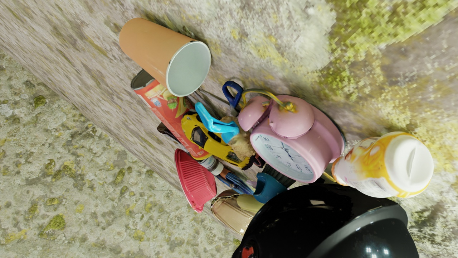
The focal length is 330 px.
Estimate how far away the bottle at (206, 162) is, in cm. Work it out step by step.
Edges: (159, 124), (221, 171)
True size across the view ≈ 19.6 cm
Size in pixels = √((221 − 159)² + (171 − 124)²) = 78 px
Depth = focal length × true size / size in pixels = 330 × 19.6 / 78 = 82.9 cm
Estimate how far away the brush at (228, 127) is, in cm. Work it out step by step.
Edges: (197, 102), (255, 155)
True size across the view ≈ 10.6 cm
Size in pixels = √((255 − 197)² + (155 − 102)²) = 79 px
Depth = focal length × true size / size in pixels = 330 × 10.6 / 79 = 44.3 cm
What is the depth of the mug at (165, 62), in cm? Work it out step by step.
Edges: (119, 40), (207, 75)
True size across the view ≈ 13.2 cm
Size in pixels = √((207 − 119)² + (75 − 40)²) = 95 px
Depth = focal length × true size / size in pixels = 330 × 13.2 / 95 = 45.9 cm
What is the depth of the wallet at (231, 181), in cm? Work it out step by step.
Edges: (221, 172), (251, 194)
True size across the view ≈ 10.4 cm
Size in pixels = √((251 − 221)² + (194 − 172)²) = 37 px
Depth = focal length × true size / size in pixels = 330 × 10.4 / 37 = 92.8 cm
